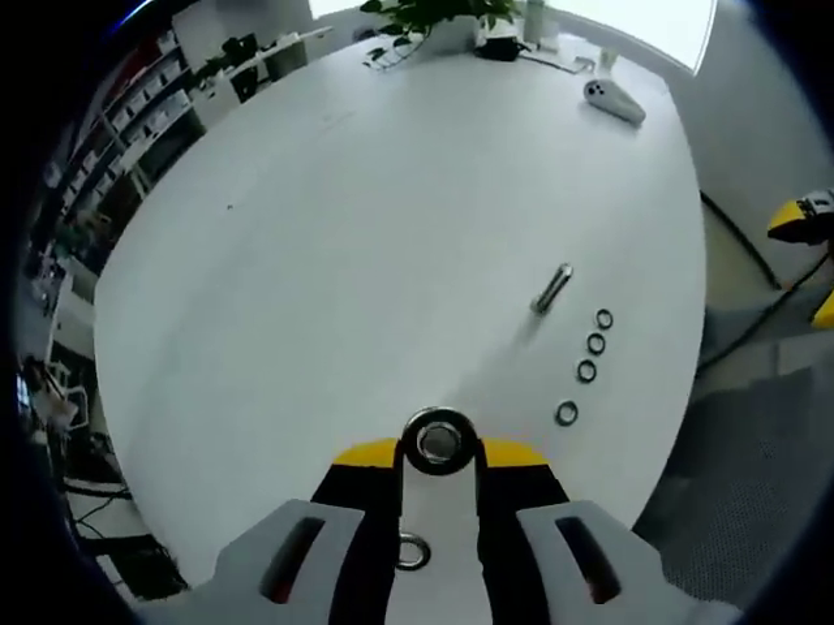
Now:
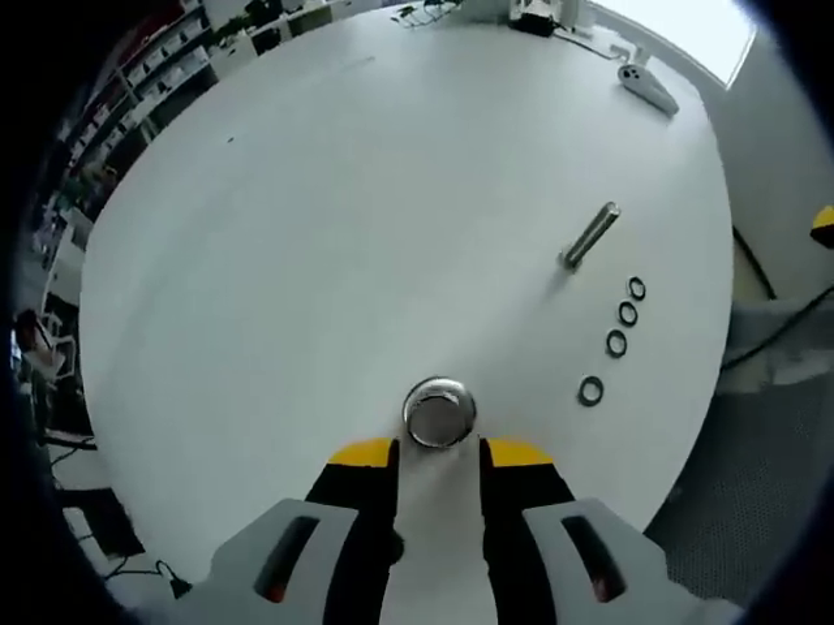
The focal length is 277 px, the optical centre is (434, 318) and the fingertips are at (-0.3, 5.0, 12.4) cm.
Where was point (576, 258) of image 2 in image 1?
[545, 304]
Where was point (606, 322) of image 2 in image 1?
[576, 353]
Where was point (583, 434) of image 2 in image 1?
[563, 447]
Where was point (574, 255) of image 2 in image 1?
[543, 302]
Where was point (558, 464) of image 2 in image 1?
[551, 465]
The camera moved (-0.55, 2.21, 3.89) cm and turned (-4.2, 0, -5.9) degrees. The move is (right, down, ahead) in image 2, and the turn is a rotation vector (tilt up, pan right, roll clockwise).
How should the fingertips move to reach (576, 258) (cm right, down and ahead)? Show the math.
Same point in image 1: (545, 304)
Lens distortion: too large to triangulate
Depth ≈ 15.8 cm
Right of the camera ≈ 9.1 cm
Down from the camera ≈ -3.9 cm
From the fingertips = (right, down, depth) - fingertips = (9.1, -3.9, 15.8) - (-0.3, 5.0, 12.4) = (9.4, -8.9, 3.4) cm
Between the fingers? no
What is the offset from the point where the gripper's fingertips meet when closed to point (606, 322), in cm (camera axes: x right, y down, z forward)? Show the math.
Same point in image 1: (576, 353)
Lens distortion: too large to triangulate
Depth ≈ 15.7 cm
Right of the camera ≈ 11.3 cm
Down from the camera ≈ 0.2 cm
From the fingertips = (right, down, depth) - fingertips = (11.3, 0.2, 15.7) - (-0.3, 5.0, 12.4) = (11.6, -4.8, 3.3) cm
Between the fingers? no
